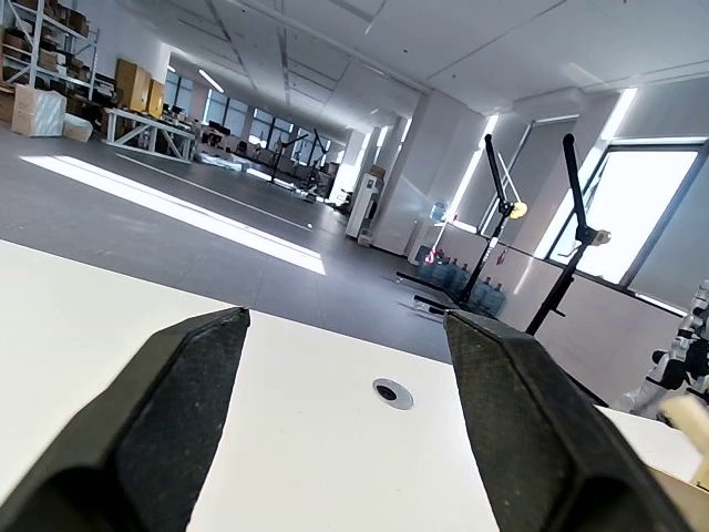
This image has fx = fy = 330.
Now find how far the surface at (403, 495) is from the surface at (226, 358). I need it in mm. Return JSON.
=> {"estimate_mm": 273}
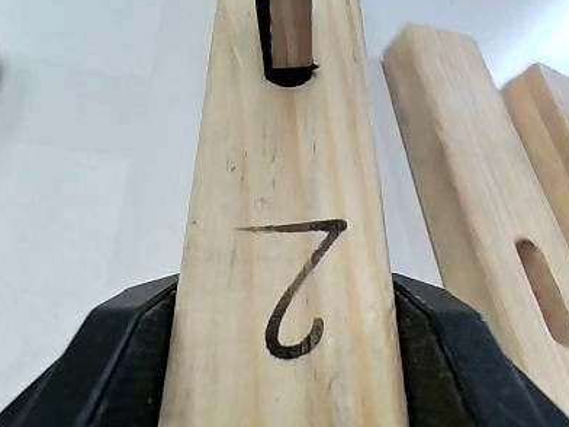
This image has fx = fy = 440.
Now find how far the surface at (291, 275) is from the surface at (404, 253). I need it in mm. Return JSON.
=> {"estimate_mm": 64}
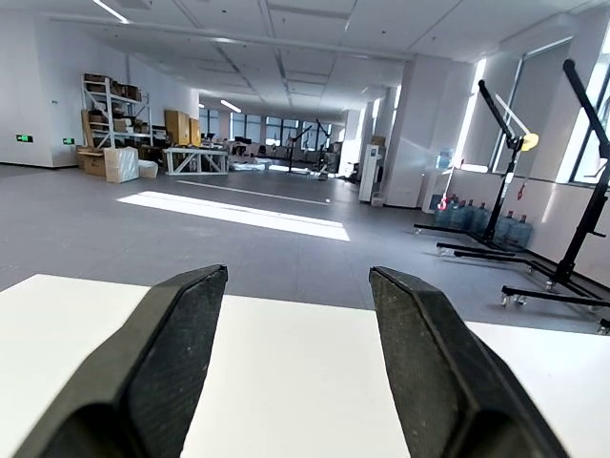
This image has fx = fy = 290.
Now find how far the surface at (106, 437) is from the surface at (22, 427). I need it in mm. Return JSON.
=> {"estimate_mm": 328}
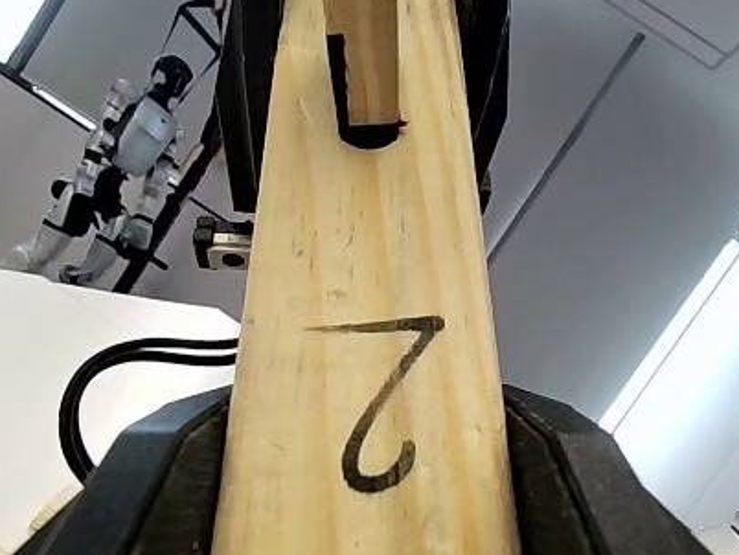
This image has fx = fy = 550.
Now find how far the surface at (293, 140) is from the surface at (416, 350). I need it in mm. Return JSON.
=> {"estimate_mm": 52}
